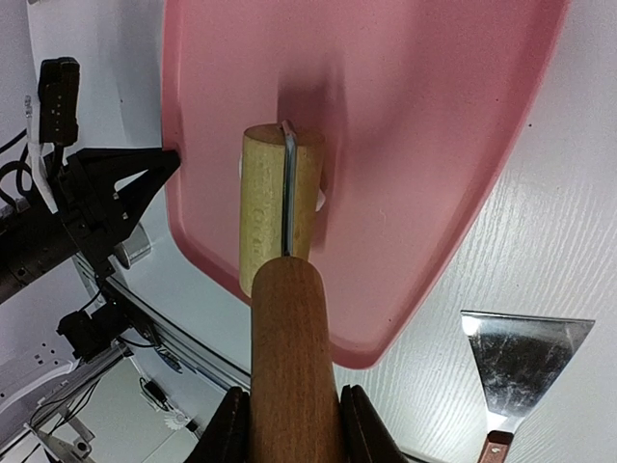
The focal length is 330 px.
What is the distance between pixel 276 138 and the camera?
0.499 ft

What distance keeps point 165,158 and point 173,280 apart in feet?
0.640

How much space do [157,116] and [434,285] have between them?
24.8 cm

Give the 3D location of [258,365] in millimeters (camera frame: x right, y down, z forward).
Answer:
(-13, 39, 92)

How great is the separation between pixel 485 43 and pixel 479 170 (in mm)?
58

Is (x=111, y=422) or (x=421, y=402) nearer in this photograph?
(x=421, y=402)

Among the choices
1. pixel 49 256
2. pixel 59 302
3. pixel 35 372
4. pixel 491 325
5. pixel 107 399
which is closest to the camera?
pixel 491 325

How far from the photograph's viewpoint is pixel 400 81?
0.139m

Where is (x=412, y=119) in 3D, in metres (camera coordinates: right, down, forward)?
(0.052, -0.054, 0.146)

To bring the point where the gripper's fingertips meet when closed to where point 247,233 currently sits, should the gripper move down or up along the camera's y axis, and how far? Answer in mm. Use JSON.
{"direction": "up", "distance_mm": 50}

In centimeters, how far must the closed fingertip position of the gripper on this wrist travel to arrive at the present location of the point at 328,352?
1.6

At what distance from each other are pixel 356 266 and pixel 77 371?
0.830 metres

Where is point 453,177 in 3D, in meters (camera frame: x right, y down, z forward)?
(0.073, -0.026, 0.148)

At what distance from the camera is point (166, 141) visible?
9.79 inches

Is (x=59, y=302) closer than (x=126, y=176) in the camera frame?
No

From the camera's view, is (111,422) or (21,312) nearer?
(21,312)

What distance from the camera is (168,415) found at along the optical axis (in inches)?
31.49

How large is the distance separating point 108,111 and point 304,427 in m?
0.356

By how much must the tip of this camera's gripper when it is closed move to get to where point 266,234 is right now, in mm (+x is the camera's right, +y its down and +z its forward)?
(-20, -50, 71)

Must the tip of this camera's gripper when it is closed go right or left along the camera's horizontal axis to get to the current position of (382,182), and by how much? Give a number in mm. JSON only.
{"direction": "right", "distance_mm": 41}

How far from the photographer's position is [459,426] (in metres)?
0.229

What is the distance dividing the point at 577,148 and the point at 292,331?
0.139m

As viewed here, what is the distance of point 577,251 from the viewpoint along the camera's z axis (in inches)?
4.87

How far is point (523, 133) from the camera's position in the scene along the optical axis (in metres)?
0.119

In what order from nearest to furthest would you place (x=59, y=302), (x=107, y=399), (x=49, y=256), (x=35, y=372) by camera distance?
(x=49, y=256) < (x=35, y=372) < (x=59, y=302) < (x=107, y=399)

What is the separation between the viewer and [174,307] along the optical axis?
0.433 m

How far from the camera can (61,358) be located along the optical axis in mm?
405
